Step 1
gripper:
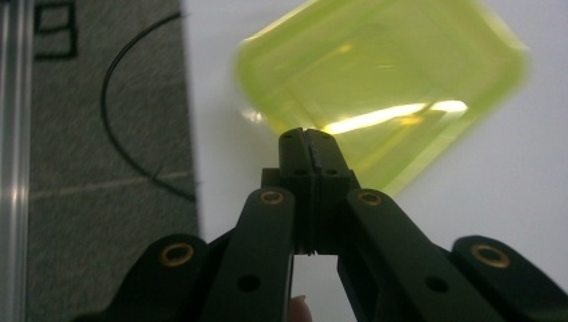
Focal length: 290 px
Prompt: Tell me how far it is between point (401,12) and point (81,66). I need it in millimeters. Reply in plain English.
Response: Measured in 3D, the distance from point (401,12) to point (81,66) is 985 mm.

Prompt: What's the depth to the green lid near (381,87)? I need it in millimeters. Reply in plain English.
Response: The green lid near (381,87) lies at roughly 202 mm from the camera.

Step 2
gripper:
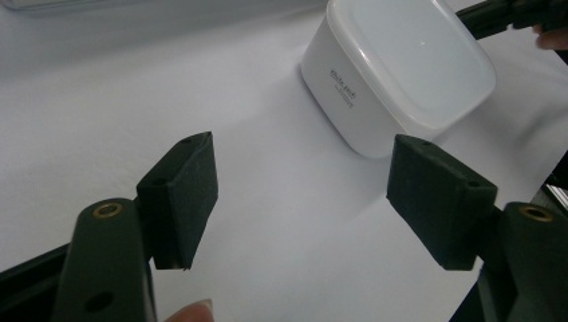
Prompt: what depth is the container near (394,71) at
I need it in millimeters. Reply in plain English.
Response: Looking through the camera, the container near (394,71) is about 177 mm away.

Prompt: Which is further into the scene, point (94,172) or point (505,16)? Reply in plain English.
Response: Between point (94,172) and point (505,16), the greater distance from the camera belongs to point (505,16).

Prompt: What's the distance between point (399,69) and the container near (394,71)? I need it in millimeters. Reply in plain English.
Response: As the crow flies, point (399,69) to the container near (394,71) is 6 mm.

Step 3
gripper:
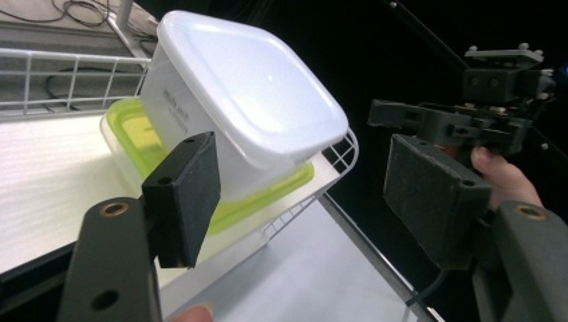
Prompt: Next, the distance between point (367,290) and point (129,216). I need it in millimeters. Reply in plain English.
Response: Between point (367,290) and point (129,216), the distance is 595 mm.

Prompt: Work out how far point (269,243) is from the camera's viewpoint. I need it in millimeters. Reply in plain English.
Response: The camera sees point (269,243) at a depth of 514 mm.

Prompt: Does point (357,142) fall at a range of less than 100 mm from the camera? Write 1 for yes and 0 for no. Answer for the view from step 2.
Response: 0

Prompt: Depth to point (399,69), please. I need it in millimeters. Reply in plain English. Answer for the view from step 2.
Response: The camera sees point (399,69) at a depth of 179 mm.

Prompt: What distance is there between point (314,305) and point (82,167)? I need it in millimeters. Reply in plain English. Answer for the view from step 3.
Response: Measured in 3D, the distance from point (314,305) to point (82,167) is 414 mm.

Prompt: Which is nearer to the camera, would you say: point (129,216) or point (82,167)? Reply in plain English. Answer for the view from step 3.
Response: Looking at point (129,216) and point (82,167), what sits nearer the lens is point (129,216).

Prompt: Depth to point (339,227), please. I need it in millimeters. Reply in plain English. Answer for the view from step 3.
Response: The scene depth at point (339,227) is 654 mm.

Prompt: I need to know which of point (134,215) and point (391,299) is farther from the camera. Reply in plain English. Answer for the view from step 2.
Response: Comparing point (134,215) with point (391,299), the object at greater depth is point (391,299).

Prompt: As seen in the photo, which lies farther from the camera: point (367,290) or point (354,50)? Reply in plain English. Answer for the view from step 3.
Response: Between point (367,290) and point (354,50), the object deeper in the scene is point (354,50).

